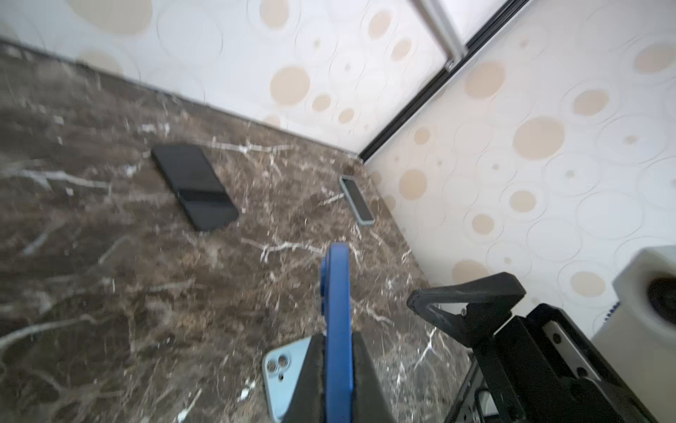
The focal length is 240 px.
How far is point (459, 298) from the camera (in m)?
0.17
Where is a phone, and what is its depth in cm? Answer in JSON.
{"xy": [181, 160], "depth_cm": 38.2}
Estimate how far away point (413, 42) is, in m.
0.64
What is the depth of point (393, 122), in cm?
88.0
